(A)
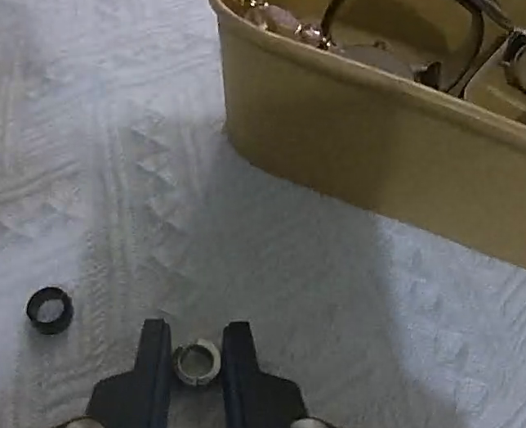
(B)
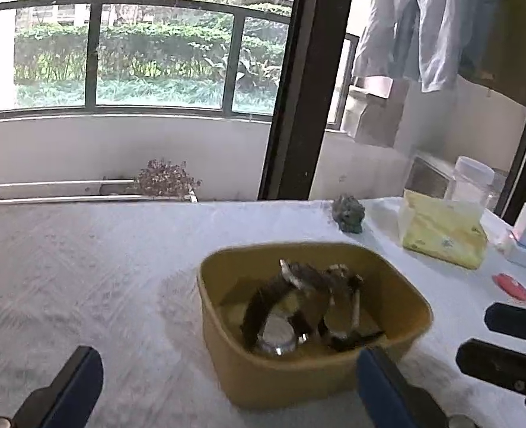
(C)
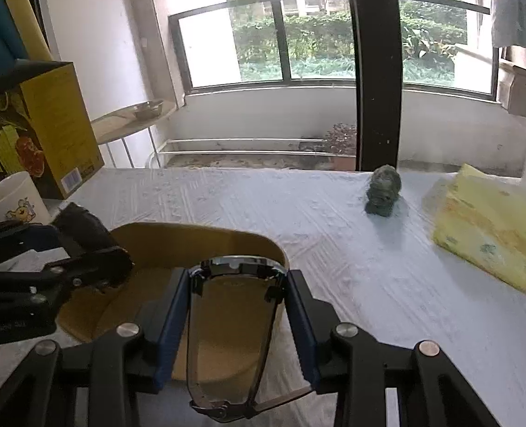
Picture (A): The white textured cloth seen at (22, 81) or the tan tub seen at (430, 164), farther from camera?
the white textured cloth
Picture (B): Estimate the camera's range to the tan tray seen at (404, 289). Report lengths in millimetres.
280 millimeters
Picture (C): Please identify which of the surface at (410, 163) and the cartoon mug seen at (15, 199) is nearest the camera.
the cartoon mug seen at (15, 199)
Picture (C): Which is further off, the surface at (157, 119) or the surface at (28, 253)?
the surface at (157, 119)
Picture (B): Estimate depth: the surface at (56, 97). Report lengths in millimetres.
1652 millimeters
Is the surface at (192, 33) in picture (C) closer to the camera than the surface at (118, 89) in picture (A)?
no
